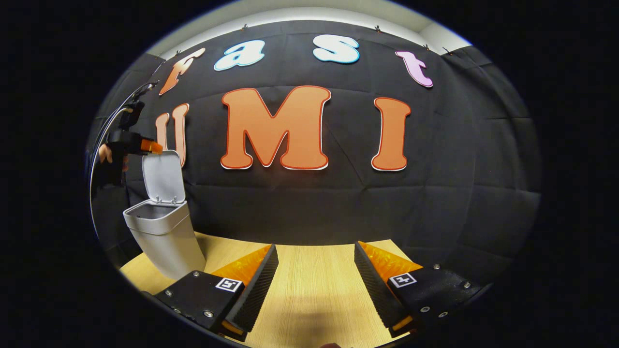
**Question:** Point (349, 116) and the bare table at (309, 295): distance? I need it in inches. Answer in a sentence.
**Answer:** The distance is about 31.3 inches.

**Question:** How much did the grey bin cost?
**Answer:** The photo doesn't show what the bin cost, so I can't tell.

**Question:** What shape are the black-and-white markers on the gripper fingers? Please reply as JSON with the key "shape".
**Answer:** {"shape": "square"}

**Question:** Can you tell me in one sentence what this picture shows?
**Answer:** A fisheye view shows two black and orange gripper fingers over a light wooden table, with a grey bin with its lid open on the left and large letters reading "Fast UMI" on a black cloth backdrop.

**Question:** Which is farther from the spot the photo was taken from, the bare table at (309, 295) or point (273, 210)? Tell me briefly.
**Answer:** Looks like point (273, 210).

